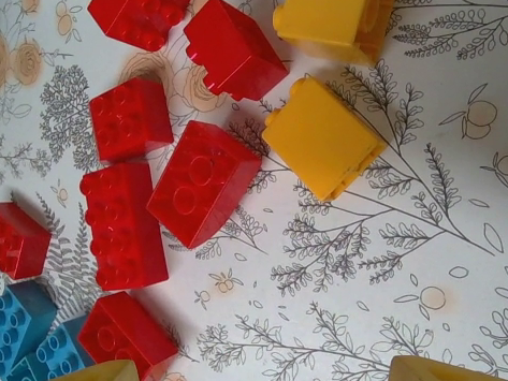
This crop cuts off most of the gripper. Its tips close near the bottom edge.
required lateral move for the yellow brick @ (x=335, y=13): right
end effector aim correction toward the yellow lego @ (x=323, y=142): right: 2.4 cm; up: 3.0 cm
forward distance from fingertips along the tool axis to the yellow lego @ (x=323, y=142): 8.7 cm
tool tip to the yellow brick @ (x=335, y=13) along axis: 8.3 cm
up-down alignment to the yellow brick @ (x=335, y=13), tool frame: up: 7.5 cm
